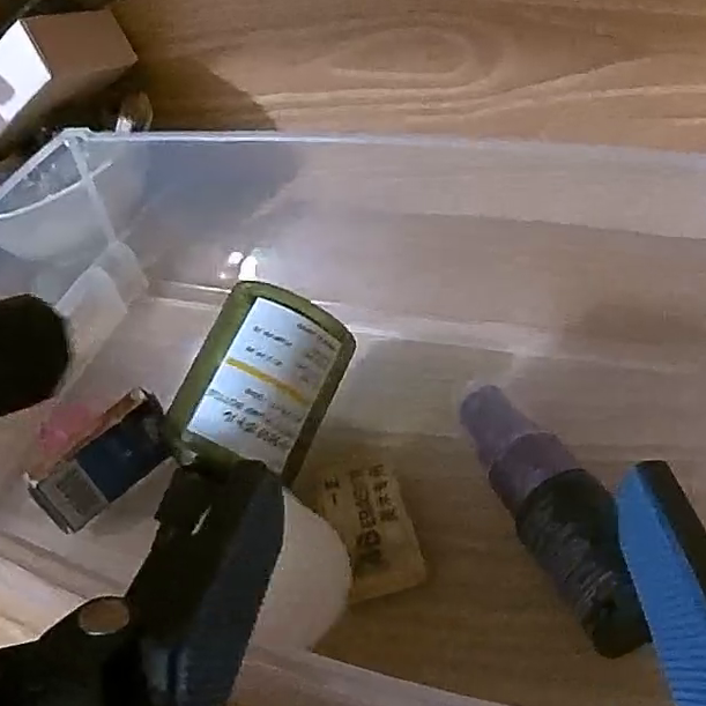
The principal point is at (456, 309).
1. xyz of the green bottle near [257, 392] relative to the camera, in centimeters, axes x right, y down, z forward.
(-4.8, 2.3, 18.0)
